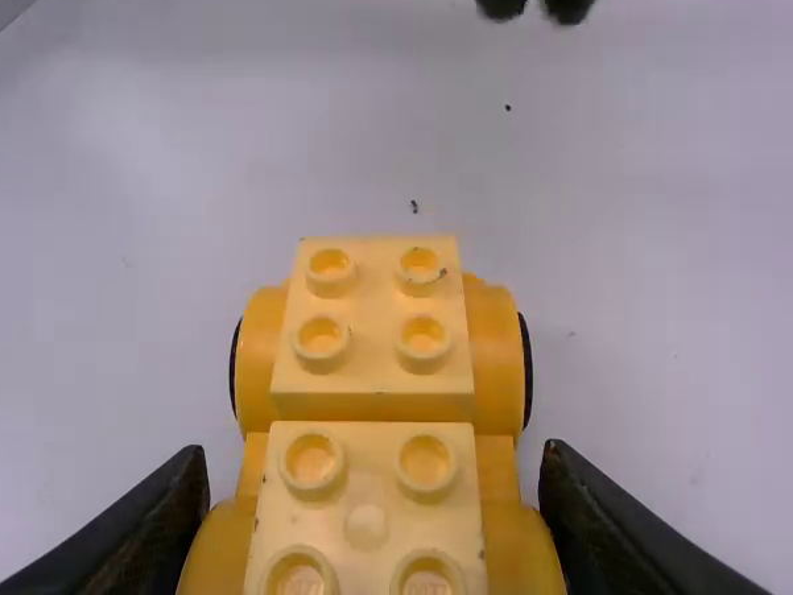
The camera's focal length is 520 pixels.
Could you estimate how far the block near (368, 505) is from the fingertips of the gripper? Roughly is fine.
Approximately 0.02m
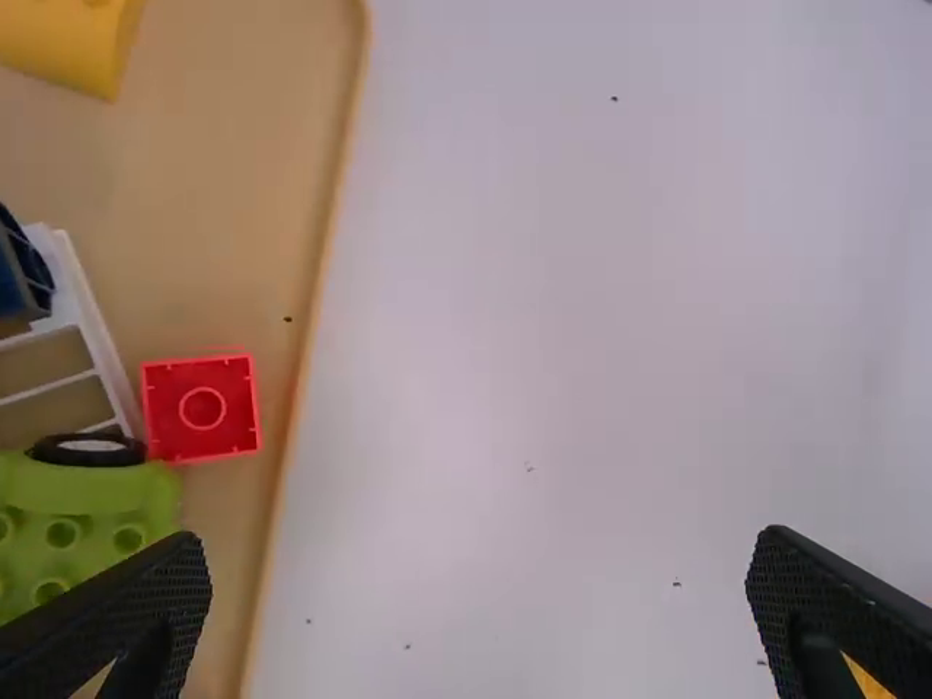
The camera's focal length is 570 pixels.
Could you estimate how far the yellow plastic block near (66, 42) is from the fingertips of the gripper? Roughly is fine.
Approximately 0.20m
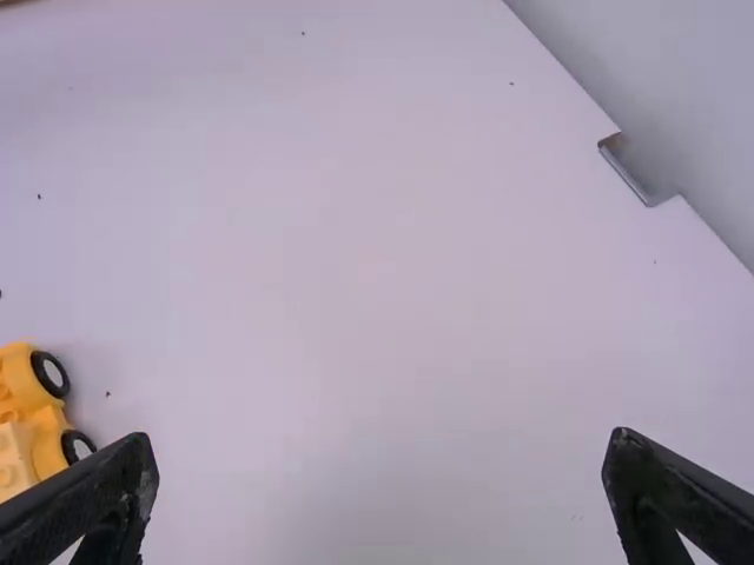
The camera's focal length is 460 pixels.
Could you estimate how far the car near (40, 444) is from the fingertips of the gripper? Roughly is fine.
Approximately 0.21m
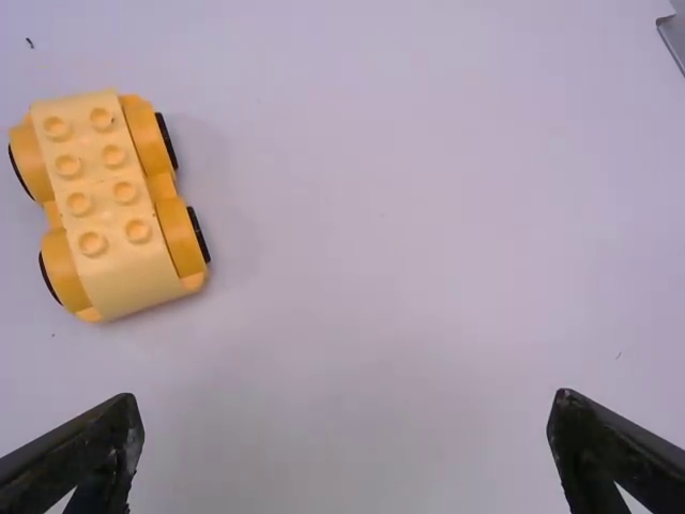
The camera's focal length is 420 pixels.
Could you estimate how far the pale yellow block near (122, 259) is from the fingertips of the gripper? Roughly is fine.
Approximately 0.11m
